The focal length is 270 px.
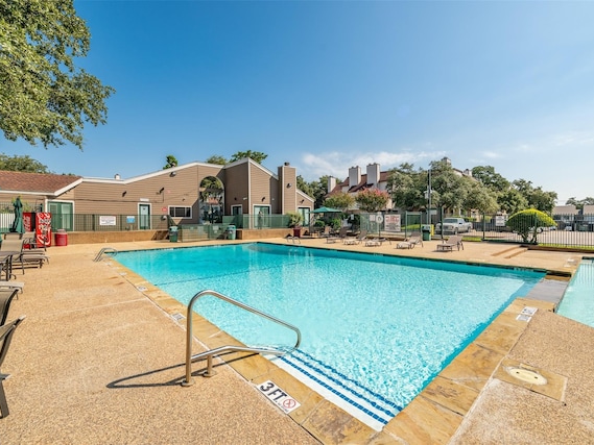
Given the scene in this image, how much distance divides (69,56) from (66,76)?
149 cm

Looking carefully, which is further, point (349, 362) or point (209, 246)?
point (209, 246)

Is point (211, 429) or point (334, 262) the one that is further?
point (334, 262)

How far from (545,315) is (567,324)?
350mm

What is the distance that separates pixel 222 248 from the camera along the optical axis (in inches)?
629

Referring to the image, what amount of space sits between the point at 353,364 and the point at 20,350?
4226mm

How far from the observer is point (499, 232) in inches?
881

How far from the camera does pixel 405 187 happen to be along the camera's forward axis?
3193cm

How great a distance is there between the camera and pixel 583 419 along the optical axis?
6.92 ft

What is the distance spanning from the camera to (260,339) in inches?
192

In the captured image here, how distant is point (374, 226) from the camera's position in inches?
795

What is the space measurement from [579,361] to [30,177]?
1152 inches

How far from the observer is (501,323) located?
403 centimetres

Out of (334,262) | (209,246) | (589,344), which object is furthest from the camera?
(209,246)

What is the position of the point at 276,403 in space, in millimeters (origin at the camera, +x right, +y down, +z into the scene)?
(-175, 1499, 2247)

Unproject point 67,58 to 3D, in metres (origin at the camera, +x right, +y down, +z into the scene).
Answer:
(-9.96, -7.10, 11.62)

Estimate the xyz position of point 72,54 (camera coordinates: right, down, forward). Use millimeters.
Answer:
(-10174, -7608, 12158)

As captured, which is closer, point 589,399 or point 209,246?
point 589,399

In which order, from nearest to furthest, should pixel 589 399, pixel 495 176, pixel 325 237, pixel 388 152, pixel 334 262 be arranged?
pixel 589 399, pixel 334 262, pixel 325 237, pixel 388 152, pixel 495 176

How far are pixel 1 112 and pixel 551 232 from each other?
3259cm

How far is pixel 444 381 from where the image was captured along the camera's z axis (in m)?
2.60

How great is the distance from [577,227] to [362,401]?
26359mm

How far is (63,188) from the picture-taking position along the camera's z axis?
17887mm
